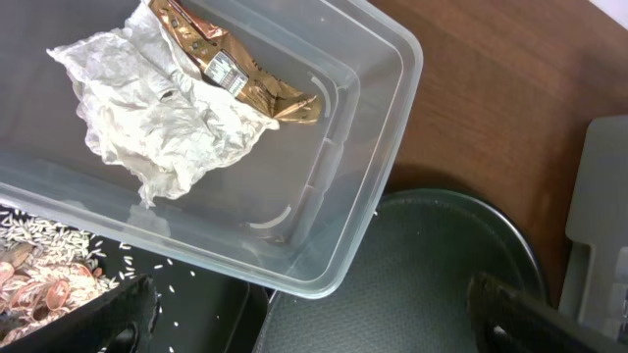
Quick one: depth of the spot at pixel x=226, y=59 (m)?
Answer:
0.243
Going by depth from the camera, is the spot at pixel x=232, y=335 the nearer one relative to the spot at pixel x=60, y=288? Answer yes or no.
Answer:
No
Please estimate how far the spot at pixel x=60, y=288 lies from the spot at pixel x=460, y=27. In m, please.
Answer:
0.450
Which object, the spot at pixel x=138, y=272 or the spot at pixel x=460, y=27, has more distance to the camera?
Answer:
spot at pixel x=460, y=27
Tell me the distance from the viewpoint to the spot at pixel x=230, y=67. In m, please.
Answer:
0.245
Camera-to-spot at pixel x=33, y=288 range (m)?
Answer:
0.224
